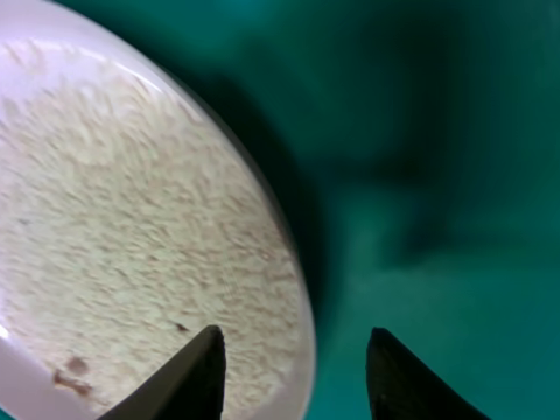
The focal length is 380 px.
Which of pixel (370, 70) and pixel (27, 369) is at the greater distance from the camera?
Pixel (27, 369).
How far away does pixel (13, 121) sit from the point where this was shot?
0.134 meters.
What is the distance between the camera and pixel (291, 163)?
0.108 meters.
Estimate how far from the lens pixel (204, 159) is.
0.115 meters.
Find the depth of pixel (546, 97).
0.082 meters.
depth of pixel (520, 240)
0.096 meters.
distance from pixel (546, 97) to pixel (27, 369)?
0.240 meters.
